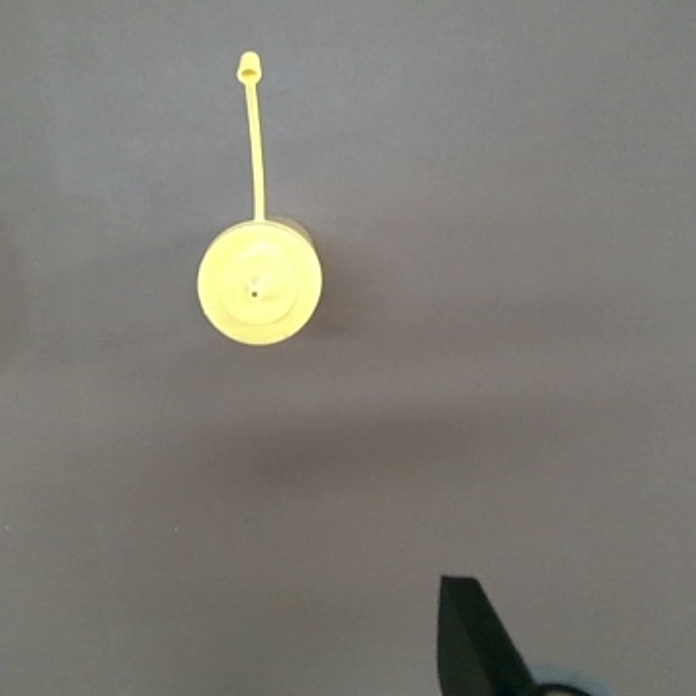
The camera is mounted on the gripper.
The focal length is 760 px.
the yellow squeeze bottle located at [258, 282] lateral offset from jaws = right: 0.6 cm
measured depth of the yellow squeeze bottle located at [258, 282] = 37.6 cm
